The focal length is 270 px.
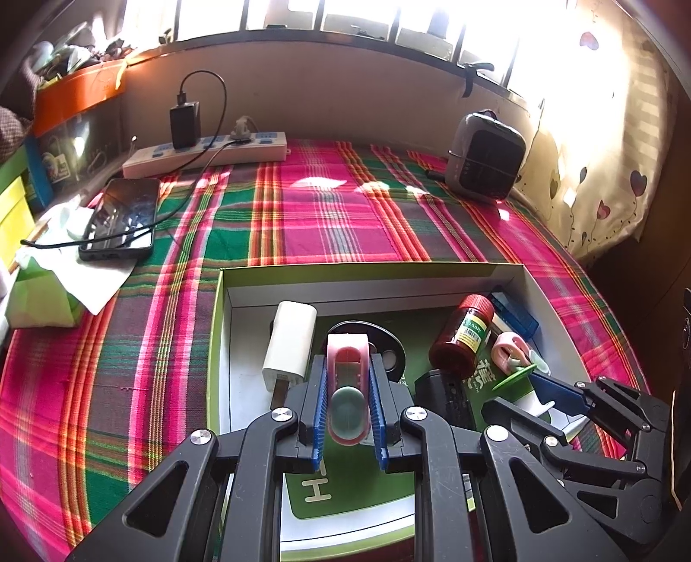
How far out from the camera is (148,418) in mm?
108

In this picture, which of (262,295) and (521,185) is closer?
(262,295)

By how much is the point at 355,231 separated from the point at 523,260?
21.8cm

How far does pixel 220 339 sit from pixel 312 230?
0.141 m

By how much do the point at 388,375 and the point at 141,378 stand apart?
14.8cm

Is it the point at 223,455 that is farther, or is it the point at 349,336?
the point at 349,336

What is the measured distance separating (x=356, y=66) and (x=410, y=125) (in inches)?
6.51

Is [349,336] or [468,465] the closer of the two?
[468,465]

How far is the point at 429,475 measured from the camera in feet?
0.174

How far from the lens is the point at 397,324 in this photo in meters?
0.180

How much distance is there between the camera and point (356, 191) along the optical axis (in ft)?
0.995

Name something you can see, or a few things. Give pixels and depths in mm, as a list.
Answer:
- open box [372,277]: 171 mm
- pink clip [347,381]: 109 mm
- red cap [477,306]: 162 mm
- white charger [290,346]: 118 mm

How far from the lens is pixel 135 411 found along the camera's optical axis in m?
0.108

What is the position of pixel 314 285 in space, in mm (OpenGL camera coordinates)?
(-19, 5, -166)

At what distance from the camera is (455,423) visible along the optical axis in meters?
0.115

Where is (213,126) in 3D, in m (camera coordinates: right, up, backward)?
(-0.251, 0.319, -0.389)

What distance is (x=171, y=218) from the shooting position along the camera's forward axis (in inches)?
8.62

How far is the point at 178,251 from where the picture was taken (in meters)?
0.192
